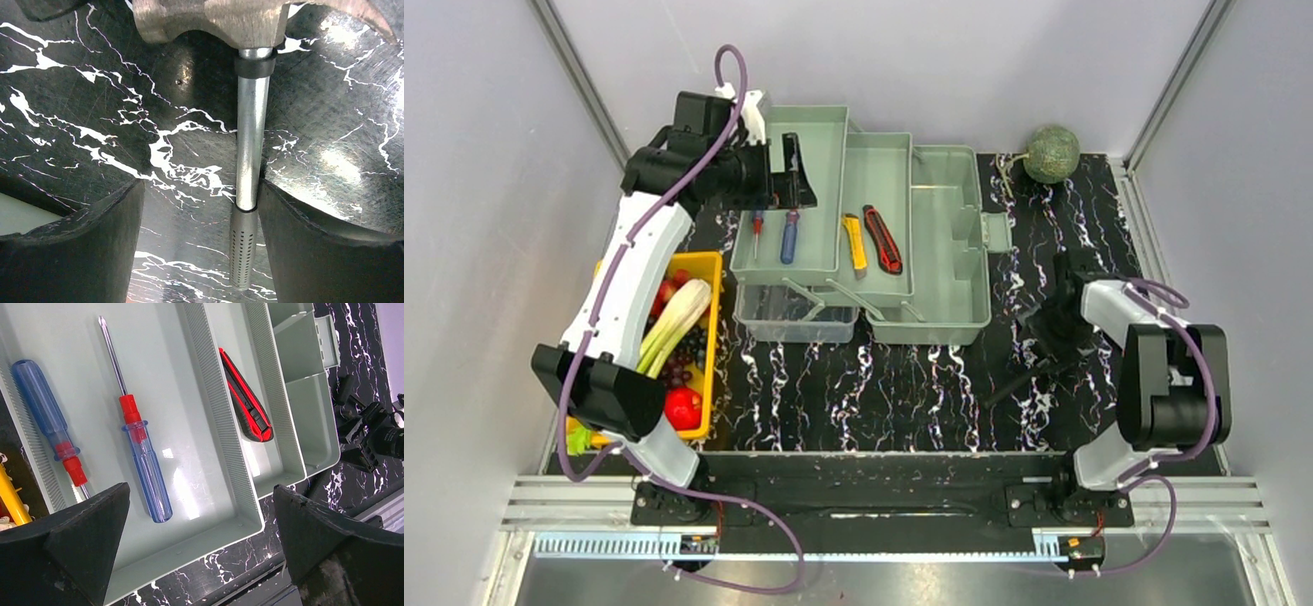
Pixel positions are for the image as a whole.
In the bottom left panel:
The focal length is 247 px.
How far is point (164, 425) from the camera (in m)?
0.240
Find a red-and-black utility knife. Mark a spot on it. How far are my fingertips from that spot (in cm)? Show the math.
Where the fingertips would meet: pixel (199, 488), depth ~ 14.9 cm
Red-and-black utility knife: pixel (247, 401), depth ~ 33.0 cm
Ahead = object depth - fingertip depth = 33.0 - 14.9 = 18.1 cm
Right of the fingertips ~ 6.2 cm
Down from the fingertips ~ -9.4 cm
Total distance = sqrt(ahead**2 + right**2 + down**2) = sqrt(18.1**2 + 6.2**2 + (-9.4)**2) = 21.3 cm
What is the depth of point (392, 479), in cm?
67.4
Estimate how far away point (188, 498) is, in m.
0.254
